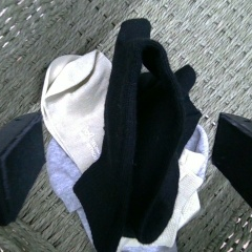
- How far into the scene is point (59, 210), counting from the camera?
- 20cm
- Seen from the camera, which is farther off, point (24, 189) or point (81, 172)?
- Point (81, 172)
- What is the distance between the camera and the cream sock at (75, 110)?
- 19cm
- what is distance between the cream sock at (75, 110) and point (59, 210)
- 9cm
